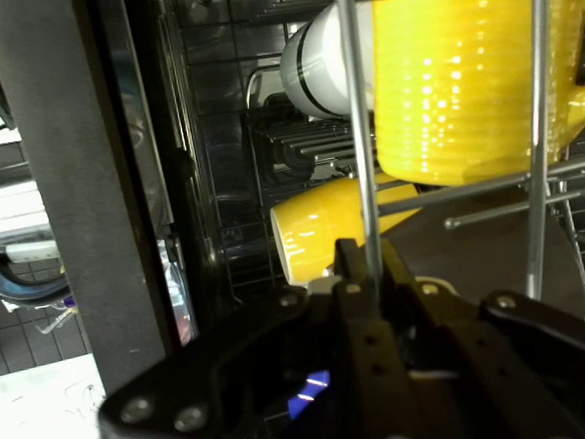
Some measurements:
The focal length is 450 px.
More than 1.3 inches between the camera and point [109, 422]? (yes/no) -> yes
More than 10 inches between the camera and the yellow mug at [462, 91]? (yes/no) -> no
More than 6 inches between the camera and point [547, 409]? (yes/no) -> no
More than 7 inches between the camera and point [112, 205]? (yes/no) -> yes
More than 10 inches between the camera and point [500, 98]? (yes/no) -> no
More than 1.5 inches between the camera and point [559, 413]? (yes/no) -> yes
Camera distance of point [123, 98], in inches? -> 9.3 inches, roughly.
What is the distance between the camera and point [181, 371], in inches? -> Roughly 3.6 inches from the viewpoint.
